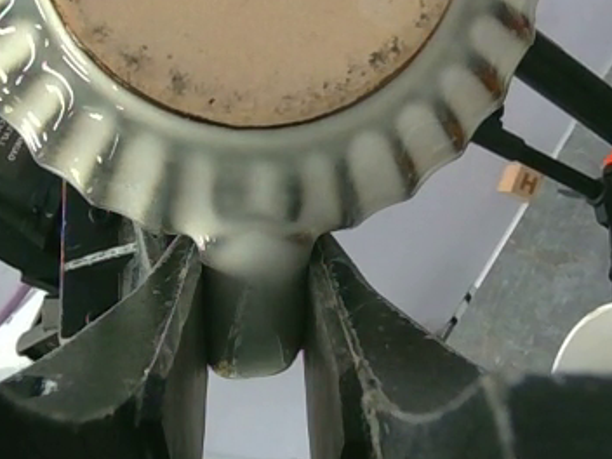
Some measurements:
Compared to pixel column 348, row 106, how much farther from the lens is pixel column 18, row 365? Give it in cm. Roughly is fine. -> 29cm.
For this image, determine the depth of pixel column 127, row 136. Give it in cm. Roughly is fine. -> 11cm.
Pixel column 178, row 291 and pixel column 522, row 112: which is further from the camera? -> Pixel column 522, row 112.
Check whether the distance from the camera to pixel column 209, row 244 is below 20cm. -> Yes.
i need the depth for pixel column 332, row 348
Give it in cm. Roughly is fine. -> 10cm.
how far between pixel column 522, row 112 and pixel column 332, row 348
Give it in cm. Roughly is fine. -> 72cm.
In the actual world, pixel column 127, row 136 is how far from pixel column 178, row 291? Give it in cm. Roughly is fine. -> 2cm.
